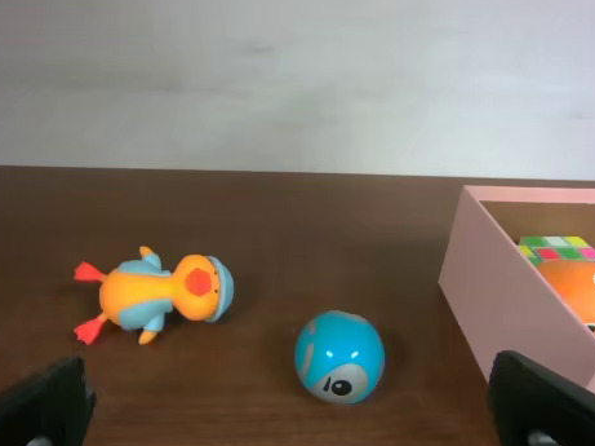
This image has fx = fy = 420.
How far does the arm still need to advance before the fingertips are even with the orange-and-blue toy at pixel (142, 290)?
A. 37.9 centimeters
B. 18.8 centimeters
C. 9.4 centimeters
=> B
With 40 centimeters more along my pointing direction, would I still be short of the multicoloured cube at pixel (541, 247)?
A. Yes
B. No
=> B
How far is the orange-and-blue toy at pixel (142, 290) displaced sideways from the gripper fingers?
A. right by 11.3 centimeters
B. left by 11.3 centimeters
=> B
Which way is the multicoloured cube at pixel (541, 247) from the gripper, left or right?
A. right
B. left
=> A
